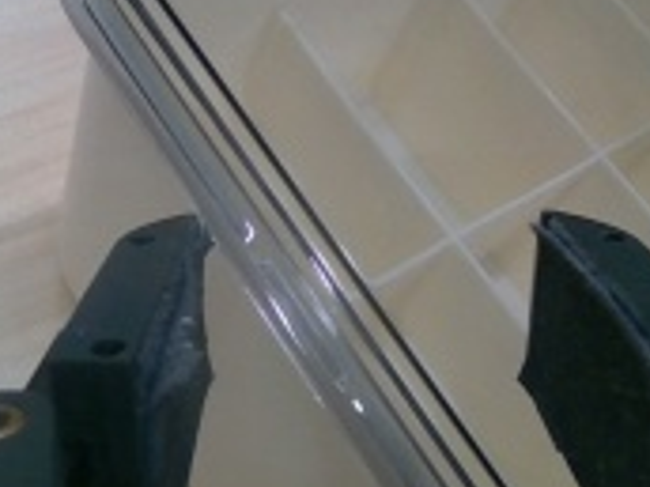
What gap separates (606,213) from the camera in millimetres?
199

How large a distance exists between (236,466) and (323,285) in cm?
5.5

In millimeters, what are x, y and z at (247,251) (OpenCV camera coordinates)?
(-10, 1, 106)

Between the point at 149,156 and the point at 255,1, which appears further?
the point at 255,1

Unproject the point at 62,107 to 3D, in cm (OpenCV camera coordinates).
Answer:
(-6.6, -3.4, 20.3)

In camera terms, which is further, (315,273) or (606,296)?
(315,273)

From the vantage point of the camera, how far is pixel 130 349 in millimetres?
71

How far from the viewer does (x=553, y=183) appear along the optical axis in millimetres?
191

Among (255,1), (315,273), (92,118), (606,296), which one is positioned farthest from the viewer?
(255,1)

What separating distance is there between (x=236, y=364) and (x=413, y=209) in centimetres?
6.3

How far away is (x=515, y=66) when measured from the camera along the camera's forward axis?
20.6 cm

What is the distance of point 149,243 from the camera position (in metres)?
0.10

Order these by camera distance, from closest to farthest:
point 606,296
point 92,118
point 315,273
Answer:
point 606,296, point 315,273, point 92,118

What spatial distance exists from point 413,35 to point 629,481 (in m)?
0.16

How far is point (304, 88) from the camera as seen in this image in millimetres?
178

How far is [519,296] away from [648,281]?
3.20 inches

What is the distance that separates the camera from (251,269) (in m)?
0.10

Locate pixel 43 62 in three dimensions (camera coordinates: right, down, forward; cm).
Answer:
(-7.3, -4.7, 20.7)

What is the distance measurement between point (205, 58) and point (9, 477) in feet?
0.23

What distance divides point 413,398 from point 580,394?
0.066ft

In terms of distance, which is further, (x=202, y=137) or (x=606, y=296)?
(x=202, y=137)

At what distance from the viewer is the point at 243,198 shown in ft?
0.35

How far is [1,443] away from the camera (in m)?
0.06
